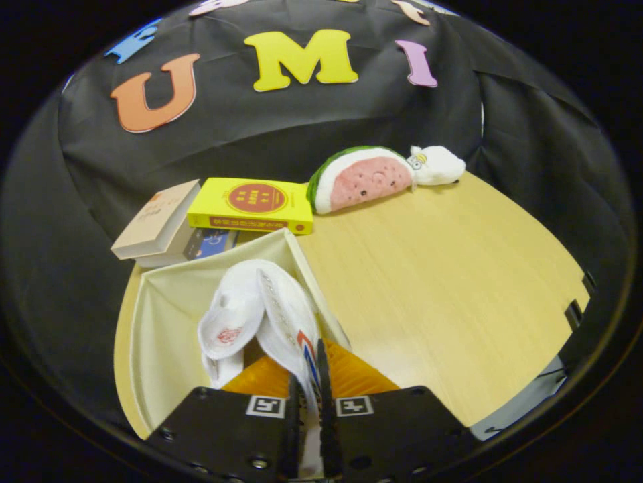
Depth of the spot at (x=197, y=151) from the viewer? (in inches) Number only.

21.7

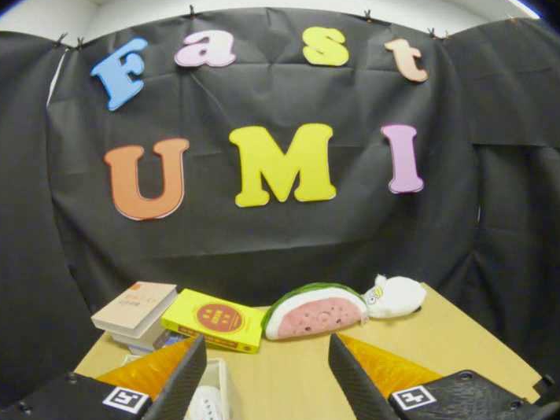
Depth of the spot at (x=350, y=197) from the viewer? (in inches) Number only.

35.2

